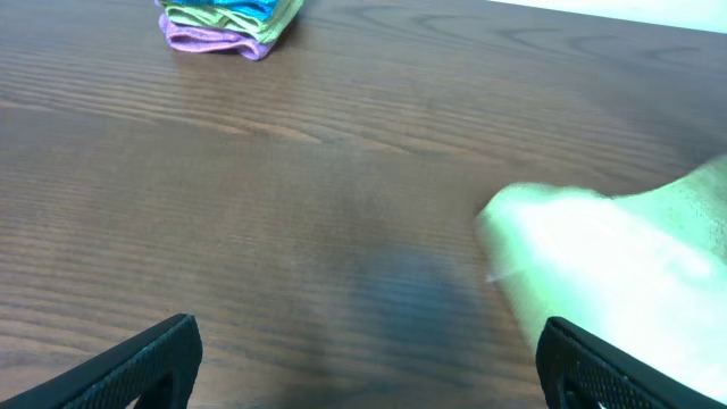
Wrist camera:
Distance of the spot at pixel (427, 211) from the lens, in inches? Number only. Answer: 10.7
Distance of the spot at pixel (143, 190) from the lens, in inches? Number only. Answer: 10.1
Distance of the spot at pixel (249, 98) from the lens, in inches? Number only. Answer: 13.1
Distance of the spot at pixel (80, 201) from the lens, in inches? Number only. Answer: 9.7
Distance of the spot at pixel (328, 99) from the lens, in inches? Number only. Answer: 13.6
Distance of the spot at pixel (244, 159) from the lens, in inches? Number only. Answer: 11.2
